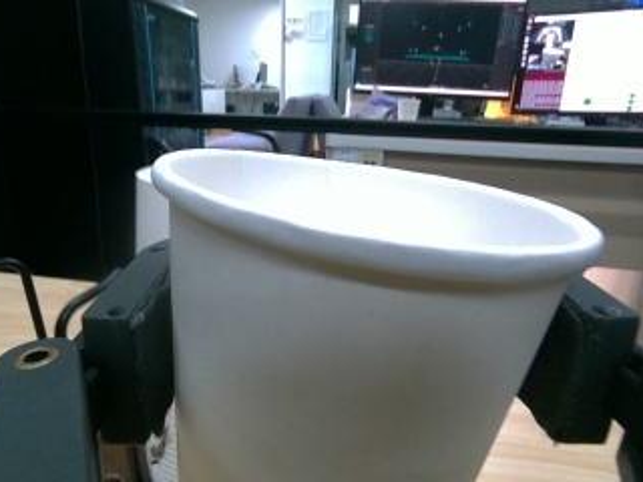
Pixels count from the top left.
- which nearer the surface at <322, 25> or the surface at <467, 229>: surface at <467, 229>
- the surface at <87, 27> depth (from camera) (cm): 114.1
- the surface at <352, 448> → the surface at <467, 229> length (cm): 6.5
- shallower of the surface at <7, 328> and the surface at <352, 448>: surface at <352, 448>
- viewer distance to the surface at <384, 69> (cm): 170.4
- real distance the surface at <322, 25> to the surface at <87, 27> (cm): 395.0
